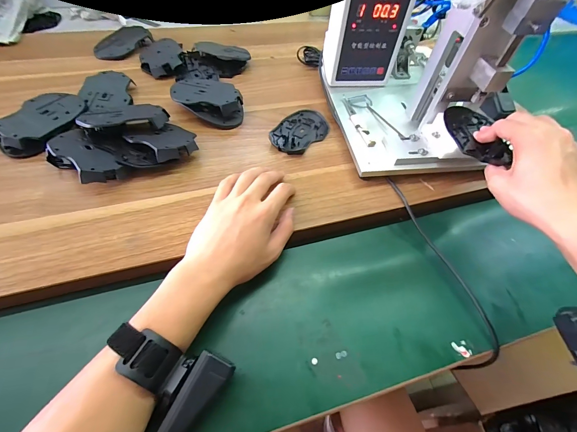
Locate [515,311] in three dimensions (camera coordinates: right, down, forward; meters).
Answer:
(0.268, 0.113, 0.335)

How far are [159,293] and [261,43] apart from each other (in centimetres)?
61.1

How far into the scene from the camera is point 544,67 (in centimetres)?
103.6

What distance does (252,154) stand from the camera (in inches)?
16.55

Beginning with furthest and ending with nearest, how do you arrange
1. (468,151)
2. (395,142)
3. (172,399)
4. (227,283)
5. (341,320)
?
(395,142) > (468,151) > (341,320) > (227,283) > (172,399)

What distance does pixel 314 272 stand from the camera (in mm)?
346

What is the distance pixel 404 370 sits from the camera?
0.29 metres

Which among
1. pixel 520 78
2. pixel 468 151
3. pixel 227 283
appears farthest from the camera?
pixel 520 78

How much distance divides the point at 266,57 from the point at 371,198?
0.40 m

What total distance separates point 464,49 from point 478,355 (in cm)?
34.9

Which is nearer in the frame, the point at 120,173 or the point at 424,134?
the point at 120,173

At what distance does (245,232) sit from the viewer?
292 mm

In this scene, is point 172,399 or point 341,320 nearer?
point 172,399

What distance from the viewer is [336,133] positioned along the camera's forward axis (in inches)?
17.97

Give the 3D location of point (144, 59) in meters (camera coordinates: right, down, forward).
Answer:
(-0.272, -0.298, 0.538)

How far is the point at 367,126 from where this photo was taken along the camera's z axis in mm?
425

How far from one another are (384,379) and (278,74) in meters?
0.52

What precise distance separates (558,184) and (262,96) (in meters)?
0.42

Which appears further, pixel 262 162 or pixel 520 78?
pixel 520 78

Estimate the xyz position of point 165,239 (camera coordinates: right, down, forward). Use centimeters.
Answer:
(-14.1, 2.7, 32.5)

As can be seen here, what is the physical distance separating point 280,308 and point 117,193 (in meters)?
0.25

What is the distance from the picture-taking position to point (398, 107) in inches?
18.70

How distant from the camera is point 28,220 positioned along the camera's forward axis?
12.76 inches
